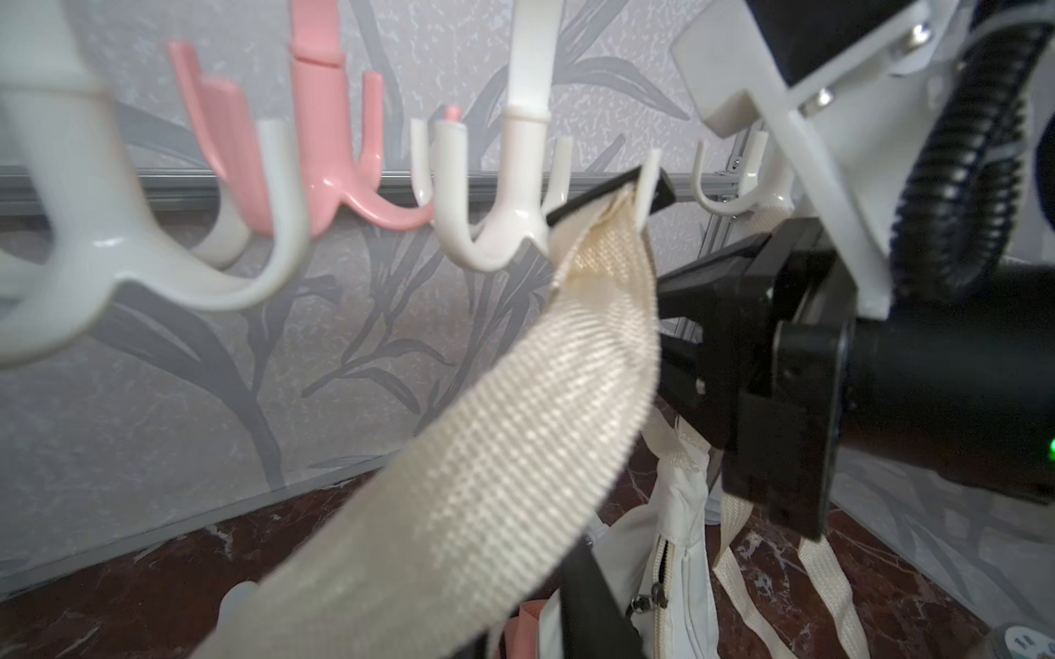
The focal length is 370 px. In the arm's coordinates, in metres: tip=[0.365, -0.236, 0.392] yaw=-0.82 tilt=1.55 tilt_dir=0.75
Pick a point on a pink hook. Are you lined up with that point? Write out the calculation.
Pink hook: at (338, 179)
Spot straight below the gripper: below the image
Offset right in the image ≈ -0.054 m
Offset up in the image ≈ 0.038 m
Image right, in the arm's axes = (cos(yaw), sin(yaw)) = (cos(-0.82), sin(-0.82)) = (0.682, -0.731)
Image up, in the arm's axes = (-sin(yaw), cos(yaw)) = (0.731, 0.682)
Move = offset right * image right + offset up * image up = -0.054 * (0.682, -0.731) + 0.038 * (0.731, 0.682) = (-0.009, 0.065) m
New position = tip + move = (0.365, -0.236) + (-0.009, 0.065) = (0.356, -0.171) m
Distance to move = sqrt((-0.009)^2 + 0.065^2) = 0.066 m
Lined up (within 0.02 m)? 0.066 >= 0.02, so no
